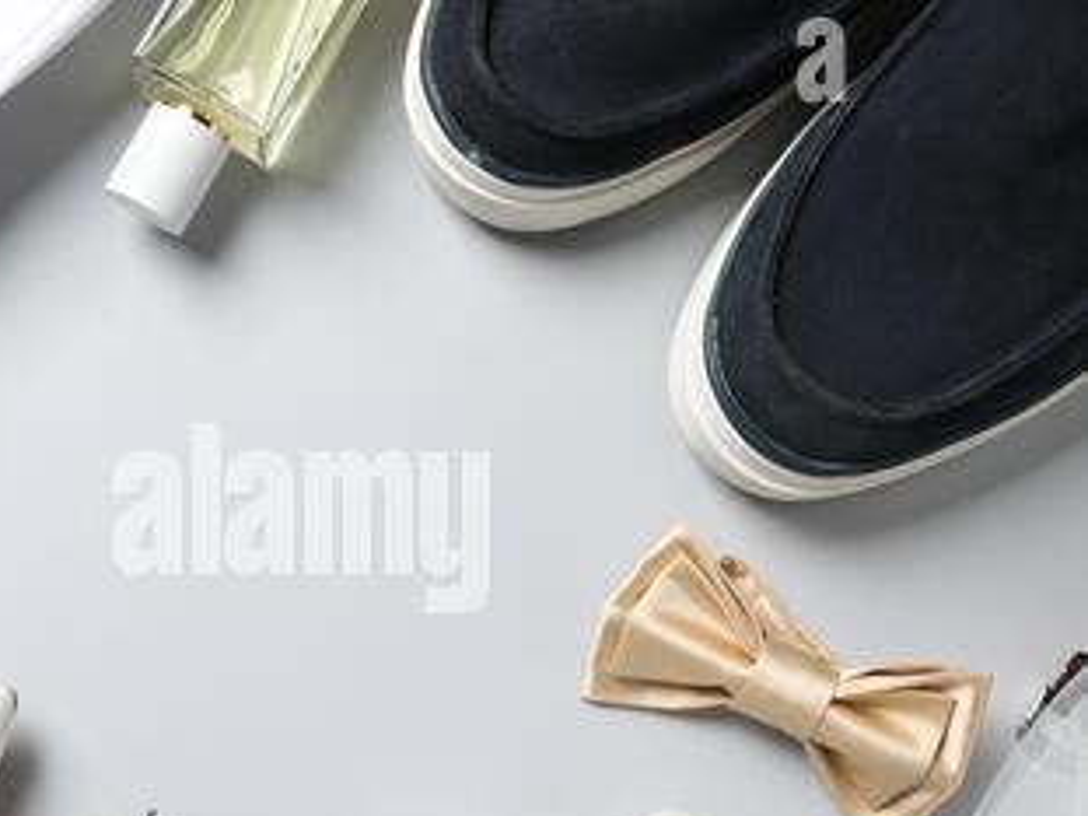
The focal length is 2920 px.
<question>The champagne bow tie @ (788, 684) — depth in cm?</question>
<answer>83.3cm or so.</answer>
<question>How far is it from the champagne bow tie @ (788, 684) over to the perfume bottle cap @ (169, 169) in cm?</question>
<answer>I get 22.9cm.</answer>
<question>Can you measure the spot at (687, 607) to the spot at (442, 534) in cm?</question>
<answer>Roughly 7.4cm.</answer>
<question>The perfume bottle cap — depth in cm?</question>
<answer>83.2cm, roughly.</answer>
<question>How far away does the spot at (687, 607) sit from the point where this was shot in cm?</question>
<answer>It's 83.9cm away.</answer>
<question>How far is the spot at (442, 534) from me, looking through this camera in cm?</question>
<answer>About 85.5cm.</answer>
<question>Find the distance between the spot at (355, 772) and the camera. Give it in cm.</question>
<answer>Maybe 85.2cm.</answer>
